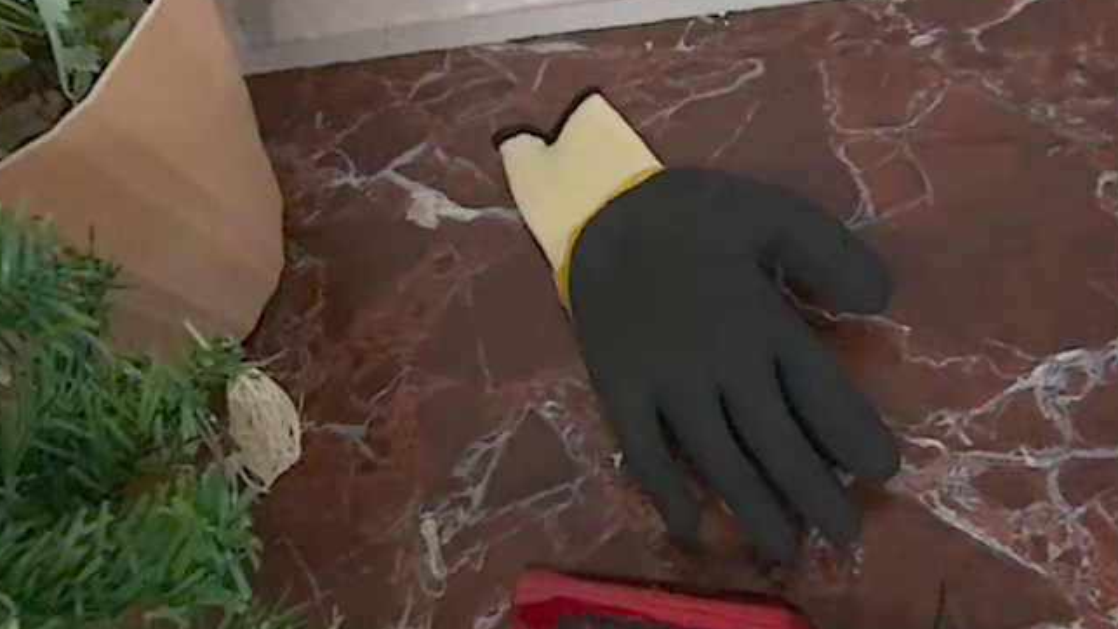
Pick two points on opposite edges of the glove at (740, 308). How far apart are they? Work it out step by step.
True span ~ 13.1 cm
Opposite edges: (589, 373), (871, 254)
Span in the image = sqrt((871 - 589)**2 + (373 - 254)**2) = 306 px
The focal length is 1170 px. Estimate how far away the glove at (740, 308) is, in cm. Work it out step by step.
Distance from the camera = focal length * true span / span in the image = 1170 * 13.1 / 306 = 50.1 cm
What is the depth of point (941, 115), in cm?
57.9
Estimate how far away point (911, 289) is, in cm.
53.3
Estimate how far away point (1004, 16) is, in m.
0.61
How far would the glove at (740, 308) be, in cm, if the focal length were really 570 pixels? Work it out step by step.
Distance from the camera = focal length * true span / span in the image = 570 * 13.1 / 306 = 24.4 cm
